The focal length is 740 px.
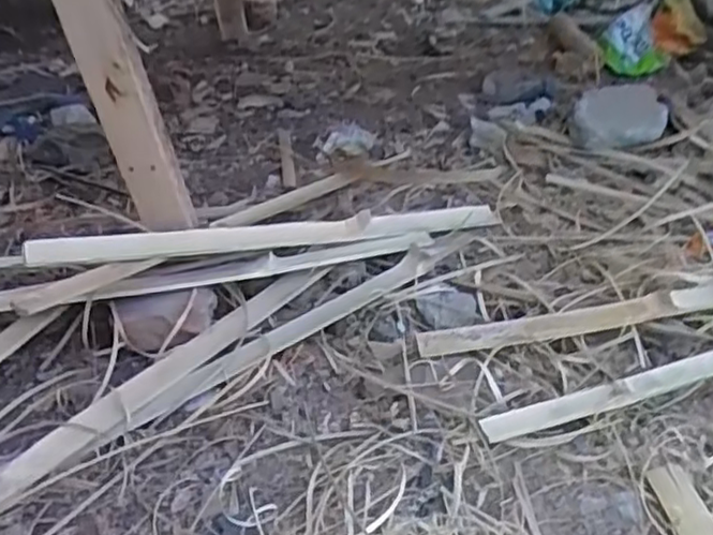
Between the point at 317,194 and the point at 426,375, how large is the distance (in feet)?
1.153

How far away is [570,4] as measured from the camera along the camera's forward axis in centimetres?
154.1

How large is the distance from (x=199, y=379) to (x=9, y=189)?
40.9 cm

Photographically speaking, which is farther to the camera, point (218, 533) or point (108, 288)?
point (108, 288)

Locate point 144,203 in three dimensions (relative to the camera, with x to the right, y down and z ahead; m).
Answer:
(-0.223, -0.068, 0.780)

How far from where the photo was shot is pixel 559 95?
1181 millimetres

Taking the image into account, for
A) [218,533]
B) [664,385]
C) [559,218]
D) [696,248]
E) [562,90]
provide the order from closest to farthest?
[218,533] < [664,385] < [696,248] < [559,218] < [562,90]

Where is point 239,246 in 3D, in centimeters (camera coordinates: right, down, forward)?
(-11.4, -2.1, 72.4)

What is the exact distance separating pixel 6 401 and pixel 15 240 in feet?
0.765

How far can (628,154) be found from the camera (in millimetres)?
1007

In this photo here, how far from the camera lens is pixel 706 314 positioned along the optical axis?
678 mm

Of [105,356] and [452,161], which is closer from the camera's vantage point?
[105,356]

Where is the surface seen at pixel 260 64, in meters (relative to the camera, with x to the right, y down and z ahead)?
(-0.174, -0.365, 1.333)

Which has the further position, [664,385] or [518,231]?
[518,231]

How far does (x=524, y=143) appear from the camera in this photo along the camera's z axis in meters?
1.024

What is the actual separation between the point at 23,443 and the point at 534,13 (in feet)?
4.305

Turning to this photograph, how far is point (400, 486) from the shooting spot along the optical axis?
0.568 m

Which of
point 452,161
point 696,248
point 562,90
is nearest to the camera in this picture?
point 696,248

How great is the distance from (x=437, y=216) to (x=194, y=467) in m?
0.384

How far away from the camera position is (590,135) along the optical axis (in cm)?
101.8

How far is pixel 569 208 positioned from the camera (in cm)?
92.6

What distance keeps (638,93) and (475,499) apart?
70.5 centimetres

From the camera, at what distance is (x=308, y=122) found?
3.722 feet
